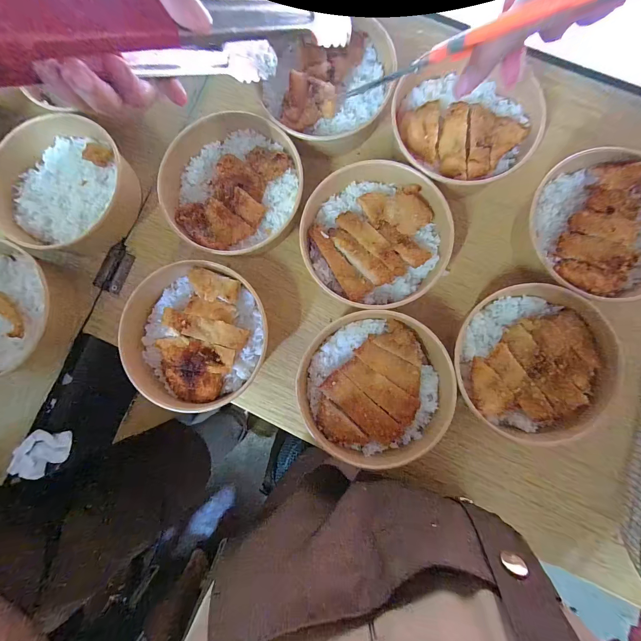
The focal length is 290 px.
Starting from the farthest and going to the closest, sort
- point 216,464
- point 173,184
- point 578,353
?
1. point 216,464
2. point 173,184
3. point 578,353

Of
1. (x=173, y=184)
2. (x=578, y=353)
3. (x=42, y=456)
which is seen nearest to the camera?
(x=578, y=353)

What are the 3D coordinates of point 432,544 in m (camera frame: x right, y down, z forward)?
(0.072, 0.144, 0.189)

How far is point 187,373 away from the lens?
11.53 inches

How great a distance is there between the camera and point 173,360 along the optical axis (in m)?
0.296

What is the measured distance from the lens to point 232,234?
0.306 metres

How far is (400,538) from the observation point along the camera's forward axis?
199 millimetres

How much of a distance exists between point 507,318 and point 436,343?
0.087 m

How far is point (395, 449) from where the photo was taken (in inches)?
11.34

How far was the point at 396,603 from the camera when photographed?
16.9cm

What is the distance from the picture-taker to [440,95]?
314mm

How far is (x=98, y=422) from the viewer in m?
0.424

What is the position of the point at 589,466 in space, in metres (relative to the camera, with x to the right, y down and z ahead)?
(0.275, 0.150, 0.300)

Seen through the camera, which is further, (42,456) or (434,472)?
(42,456)

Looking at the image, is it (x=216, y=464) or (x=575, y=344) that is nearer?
(x=575, y=344)

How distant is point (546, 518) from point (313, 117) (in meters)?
0.477

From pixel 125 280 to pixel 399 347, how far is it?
0.316m

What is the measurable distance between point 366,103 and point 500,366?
302 millimetres

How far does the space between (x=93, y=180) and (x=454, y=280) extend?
0.413m

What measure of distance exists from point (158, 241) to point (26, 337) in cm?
17.0

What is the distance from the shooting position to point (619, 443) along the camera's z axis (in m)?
0.296

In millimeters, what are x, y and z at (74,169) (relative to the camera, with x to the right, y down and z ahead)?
(-274, -168, 327)
